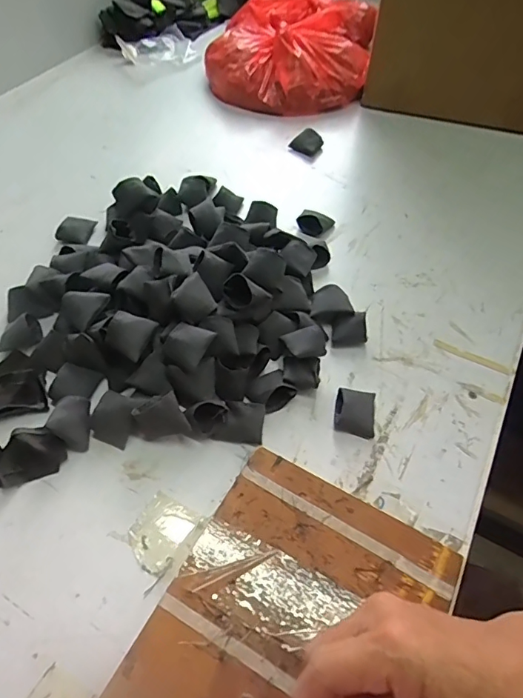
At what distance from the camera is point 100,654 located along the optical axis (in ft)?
1.046

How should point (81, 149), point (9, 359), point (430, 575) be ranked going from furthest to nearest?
point (81, 149), point (9, 359), point (430, 575)

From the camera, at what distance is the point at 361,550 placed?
13.91 inches

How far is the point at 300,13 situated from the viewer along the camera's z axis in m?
0.846

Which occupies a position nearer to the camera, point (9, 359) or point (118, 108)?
point (9, 359)

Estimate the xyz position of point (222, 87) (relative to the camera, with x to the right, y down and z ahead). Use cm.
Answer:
(-6.5, -43.5, 78.9)

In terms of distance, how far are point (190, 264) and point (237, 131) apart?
0.359 metres

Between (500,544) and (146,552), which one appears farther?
(500,544)

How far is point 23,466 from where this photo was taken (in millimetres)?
388

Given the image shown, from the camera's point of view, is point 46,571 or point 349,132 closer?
point 46,571

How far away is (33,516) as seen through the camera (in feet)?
1.226

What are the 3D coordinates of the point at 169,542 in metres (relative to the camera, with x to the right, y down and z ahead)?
(-0.071, 0.149, 0.364)

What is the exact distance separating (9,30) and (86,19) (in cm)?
15.1

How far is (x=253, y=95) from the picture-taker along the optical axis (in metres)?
0.749

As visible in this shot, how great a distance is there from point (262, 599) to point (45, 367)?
0.955ft

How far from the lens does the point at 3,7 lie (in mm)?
883

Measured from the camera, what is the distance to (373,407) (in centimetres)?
44.1

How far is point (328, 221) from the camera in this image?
0.590 m

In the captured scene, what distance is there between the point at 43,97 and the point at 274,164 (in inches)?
15.97

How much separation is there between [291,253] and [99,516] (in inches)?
12.58

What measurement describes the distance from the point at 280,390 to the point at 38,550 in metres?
0.230

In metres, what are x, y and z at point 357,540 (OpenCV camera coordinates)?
(0.073, 0.145, 0.358)

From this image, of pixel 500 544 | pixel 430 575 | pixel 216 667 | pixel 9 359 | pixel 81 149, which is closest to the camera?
pixel 216 667
